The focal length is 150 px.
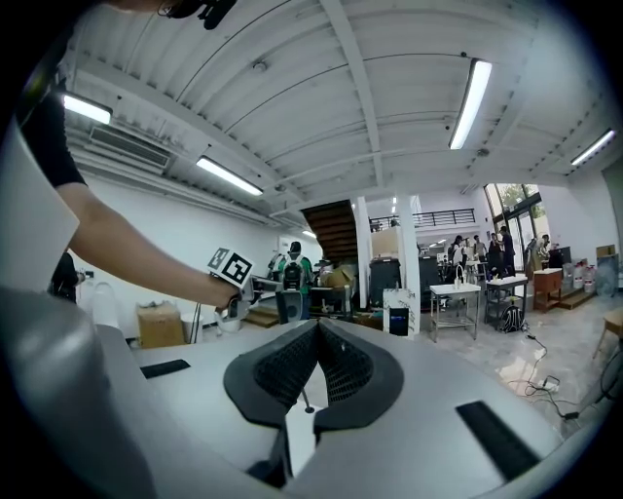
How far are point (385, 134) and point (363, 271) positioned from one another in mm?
2398

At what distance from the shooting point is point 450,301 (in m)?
2.357

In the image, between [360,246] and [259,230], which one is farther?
[259,230]

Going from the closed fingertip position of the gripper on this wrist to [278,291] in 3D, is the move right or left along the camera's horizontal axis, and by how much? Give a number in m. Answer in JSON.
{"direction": "left", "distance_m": 0.108}

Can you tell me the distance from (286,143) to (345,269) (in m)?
2.322

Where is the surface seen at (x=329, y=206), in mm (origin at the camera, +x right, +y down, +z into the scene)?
(242, -1100, 3594)

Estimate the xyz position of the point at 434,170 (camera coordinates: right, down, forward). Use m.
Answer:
(2.223, -1.549, 2.209)

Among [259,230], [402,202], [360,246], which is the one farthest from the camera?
[259,230]

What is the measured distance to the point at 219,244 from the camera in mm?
2964

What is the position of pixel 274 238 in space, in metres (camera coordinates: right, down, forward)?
(-1.473, -0.381, 4.685)

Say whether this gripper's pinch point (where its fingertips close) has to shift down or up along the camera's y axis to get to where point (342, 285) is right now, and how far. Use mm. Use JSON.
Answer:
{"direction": "down", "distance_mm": 612}

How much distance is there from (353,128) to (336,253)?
3644mm

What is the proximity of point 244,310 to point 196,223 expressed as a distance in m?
3.321

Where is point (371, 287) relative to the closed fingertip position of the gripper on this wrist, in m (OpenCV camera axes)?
(1.014, 0.693, 2.635)

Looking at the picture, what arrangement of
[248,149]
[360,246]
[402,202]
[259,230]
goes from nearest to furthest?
[248,149]
[402,202]
[360,246]
[259,230]

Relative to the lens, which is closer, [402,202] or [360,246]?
[402,202]

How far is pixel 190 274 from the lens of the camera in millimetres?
220

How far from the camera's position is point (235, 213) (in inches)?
121.68

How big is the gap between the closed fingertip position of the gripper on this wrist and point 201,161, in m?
2.253

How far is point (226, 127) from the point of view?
130.5 centimetres

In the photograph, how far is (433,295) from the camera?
211.9 cm

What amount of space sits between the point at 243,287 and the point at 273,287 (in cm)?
8.7

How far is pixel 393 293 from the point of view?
1.975 metres

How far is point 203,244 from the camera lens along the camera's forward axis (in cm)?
263.6

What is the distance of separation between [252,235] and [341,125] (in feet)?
11.152

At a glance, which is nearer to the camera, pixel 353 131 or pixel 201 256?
pixel 353 131

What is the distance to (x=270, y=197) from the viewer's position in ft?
10.606
